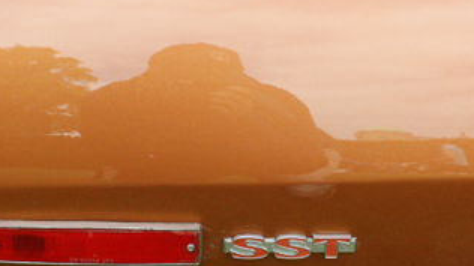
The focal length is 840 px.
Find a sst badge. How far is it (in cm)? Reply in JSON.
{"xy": [290, 245], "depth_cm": 85.2}
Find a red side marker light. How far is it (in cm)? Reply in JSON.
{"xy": [92, 244], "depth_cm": 85.3}
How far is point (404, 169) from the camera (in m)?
0.83
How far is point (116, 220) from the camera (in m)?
0.85
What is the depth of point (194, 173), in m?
0.83
